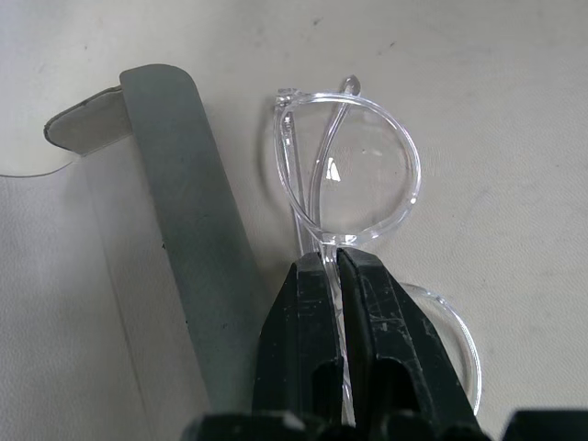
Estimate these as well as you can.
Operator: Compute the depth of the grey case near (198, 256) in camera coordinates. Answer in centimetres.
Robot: 9.7 centimetres
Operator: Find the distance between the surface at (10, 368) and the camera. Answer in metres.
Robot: 0.123 metres
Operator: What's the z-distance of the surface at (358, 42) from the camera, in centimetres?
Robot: 12.5 centimetres
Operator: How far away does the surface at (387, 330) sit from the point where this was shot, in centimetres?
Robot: 6.4 centimetres
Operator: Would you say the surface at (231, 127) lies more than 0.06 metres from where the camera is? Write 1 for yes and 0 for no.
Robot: 1
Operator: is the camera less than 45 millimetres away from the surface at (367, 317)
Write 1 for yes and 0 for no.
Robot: 0
